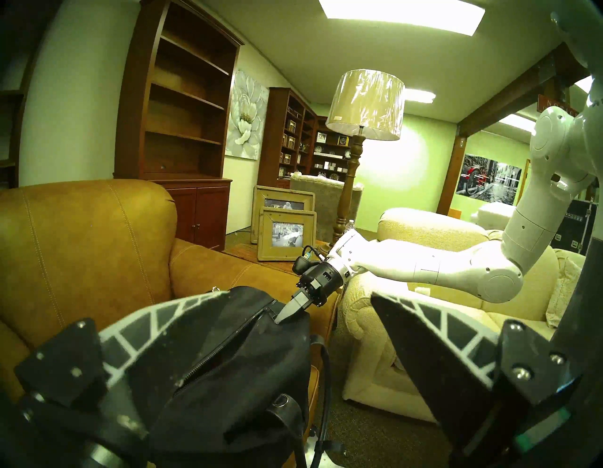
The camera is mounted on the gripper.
For this image, is the surface at (329, 55) less than 20 feet away from the camera?
A: Yes
B: No

A

Find the distance between the surface at (240, 281) and the camera.
A: 6.6 feet
B: 10.7 feet
C: 4.1 feet
D: 2.6 feet

D

Next, the distance between the surface at (468, 31) and the surface at (240, 281).
A: 7.4 feet
B: 4.2 feet

A

Guess how far the surface at (266, 45) is from the lens.
A: 8.5 feet
B: 5.8 feet

A

Measure how far the surface at (231, 109) and the surface at (266, 45) are from each other.
A: 3.2 feet
B: 1.1 feet
C: 5.5 feet
D: 1.9 feet

A

The surface at (468, 31) or the surface at (231, 109): which one is nearer the camera?
A: the surface at (468, 31)
B: the surface at (231, 109)

A

